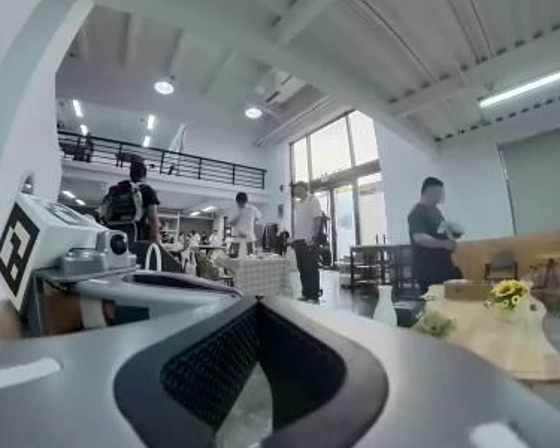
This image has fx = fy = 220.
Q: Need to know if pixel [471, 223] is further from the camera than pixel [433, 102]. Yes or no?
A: yes
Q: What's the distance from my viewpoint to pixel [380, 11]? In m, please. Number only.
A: 1.27
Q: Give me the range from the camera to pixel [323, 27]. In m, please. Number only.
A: 1.49
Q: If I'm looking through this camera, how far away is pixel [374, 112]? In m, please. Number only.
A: 2.46
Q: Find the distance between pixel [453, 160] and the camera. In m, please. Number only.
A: 3.61
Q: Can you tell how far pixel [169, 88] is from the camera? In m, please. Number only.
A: 5.10
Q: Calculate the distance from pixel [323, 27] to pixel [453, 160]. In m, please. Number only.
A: 3.63
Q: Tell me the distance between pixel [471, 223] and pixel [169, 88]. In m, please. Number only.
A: 7.67
